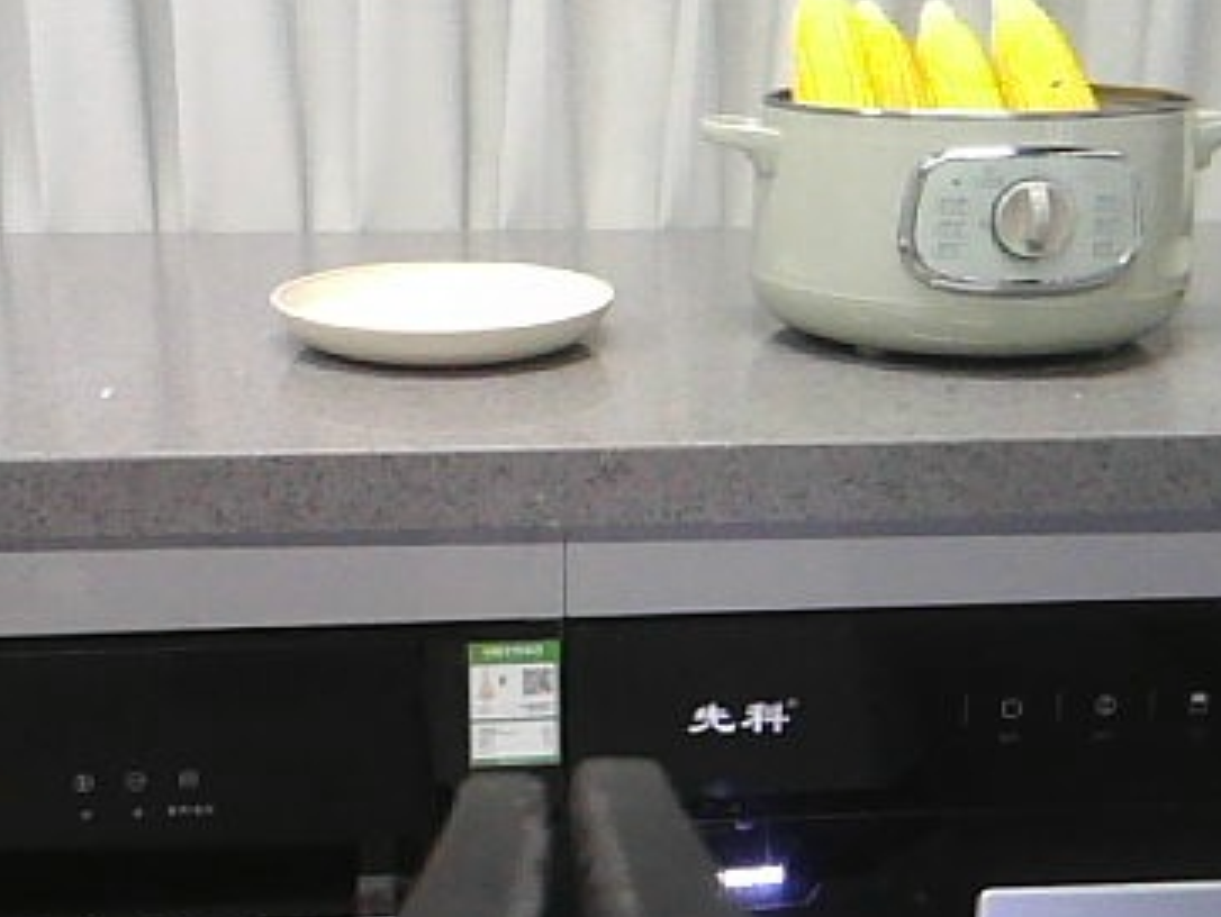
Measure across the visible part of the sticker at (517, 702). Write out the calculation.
True size ~ 4.2 cm
Endpoints: (470, 702), (558, 702)
Size in pixels = 558 - 470 = 88 px
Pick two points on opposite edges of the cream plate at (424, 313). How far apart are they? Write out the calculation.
True size ~ 17.4 cm
Endpoints: (278, 313), (605, 313)
Size in pixels = 605 - 278 = 327 px
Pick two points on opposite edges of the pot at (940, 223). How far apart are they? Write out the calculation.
True size ~ 22.5 cm
Endpoints: (758, 225), (1193, 221)
Size in pixels = sqrt((1193 - 758)**2 + (225 - 221)**2) = 435 px
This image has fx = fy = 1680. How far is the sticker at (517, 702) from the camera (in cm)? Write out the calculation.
Distance from the camera = focal length * true size / size in pixels = 1680 * 4.2 / 88 = 80.2 cm
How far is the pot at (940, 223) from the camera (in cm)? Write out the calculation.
Distance from the camera = focal length * true size / size in pixels = 1680 * 22.5 / 435 = 86.9 cm
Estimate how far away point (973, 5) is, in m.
1.334
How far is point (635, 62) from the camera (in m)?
1.327
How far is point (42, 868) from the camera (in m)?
0.801
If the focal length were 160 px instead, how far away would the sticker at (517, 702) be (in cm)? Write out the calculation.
Distance from the camera = focal length * true size / size in pixels = 160 * 4.2 / 88 = 7.6 cm
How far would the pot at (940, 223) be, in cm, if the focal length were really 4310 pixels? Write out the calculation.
Distance from the camera = focal length * true size / size in pixels = 4310 * 22.5 / 435 = 222.9 cm
